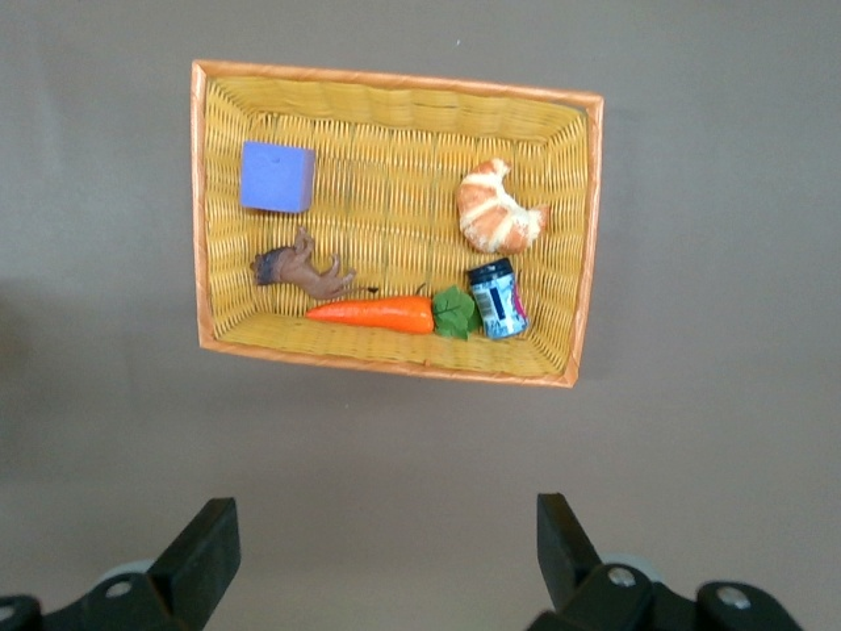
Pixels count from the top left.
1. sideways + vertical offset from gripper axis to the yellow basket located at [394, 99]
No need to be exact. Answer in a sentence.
To line the gripper up with the yellow basket located at [394, 99] in its own frame, it should move 1 centimeter to the left and 23 centimeters up.
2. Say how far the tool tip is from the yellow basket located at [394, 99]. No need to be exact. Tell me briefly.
Around 43 centimeters to the yellow basket located at [394, 99].
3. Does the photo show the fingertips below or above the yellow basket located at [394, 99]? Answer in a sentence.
The fingertips appear below the yellow basket located at [394, 99] in the photo.
